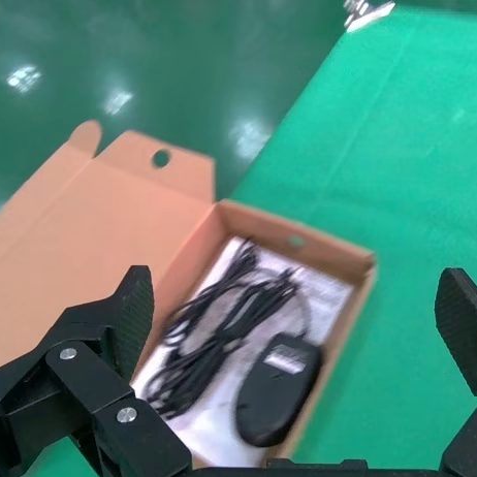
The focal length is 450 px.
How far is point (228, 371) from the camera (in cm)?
40.9
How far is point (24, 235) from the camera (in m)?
0.484
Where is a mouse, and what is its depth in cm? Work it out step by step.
Pixel: (283, 374)
Endpoints: (246, 442), (303, 337)
Size in the image = √((303 − 246)² + (442 − 337)²) = 119 px
Real size ≈ 9.9 cm
Distance from the camera = focal length × real size / size in the image = 450 × 9.9 / 119 = 37.4 cm
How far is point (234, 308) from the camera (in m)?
0.439
